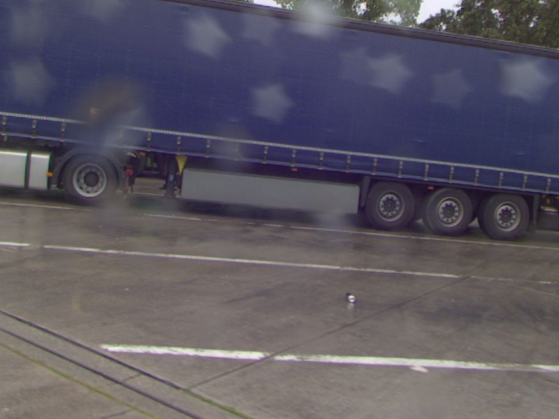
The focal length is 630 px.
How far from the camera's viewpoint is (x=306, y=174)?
41.5ft

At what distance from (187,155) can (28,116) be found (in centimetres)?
293

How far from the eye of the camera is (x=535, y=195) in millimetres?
13400

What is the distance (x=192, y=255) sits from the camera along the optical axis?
816cm

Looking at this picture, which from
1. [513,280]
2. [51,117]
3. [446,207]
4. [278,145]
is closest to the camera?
[513,280]

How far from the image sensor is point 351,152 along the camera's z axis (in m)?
12.3

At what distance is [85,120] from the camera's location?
37.1 ft

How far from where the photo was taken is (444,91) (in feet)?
41.2

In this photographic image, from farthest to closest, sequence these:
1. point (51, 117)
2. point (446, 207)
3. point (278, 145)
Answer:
point (446, 207) → point (278, 145) → point (51, 117)

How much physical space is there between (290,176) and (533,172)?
5126 mm

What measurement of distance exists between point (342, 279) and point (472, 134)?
6.32m

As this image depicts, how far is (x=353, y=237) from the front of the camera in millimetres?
12253

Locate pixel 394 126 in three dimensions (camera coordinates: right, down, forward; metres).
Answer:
(2.30, -1.60, 12.43)

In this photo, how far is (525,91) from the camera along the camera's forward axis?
42.3 ft

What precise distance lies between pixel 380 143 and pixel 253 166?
2587mm

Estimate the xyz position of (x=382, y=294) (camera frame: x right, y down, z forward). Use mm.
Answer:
(2074, 1627, 12787)

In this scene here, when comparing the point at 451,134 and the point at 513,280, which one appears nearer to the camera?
the point at 513,280

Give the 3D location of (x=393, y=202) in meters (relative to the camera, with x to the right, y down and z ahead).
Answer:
(2.30, -0.14, 12.70)

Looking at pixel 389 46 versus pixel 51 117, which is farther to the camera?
pixel 389 46

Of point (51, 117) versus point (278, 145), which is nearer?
point (51, 117)

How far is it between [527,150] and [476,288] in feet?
19.6

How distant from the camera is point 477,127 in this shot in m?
12.8

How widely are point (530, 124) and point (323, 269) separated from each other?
23.4 feet
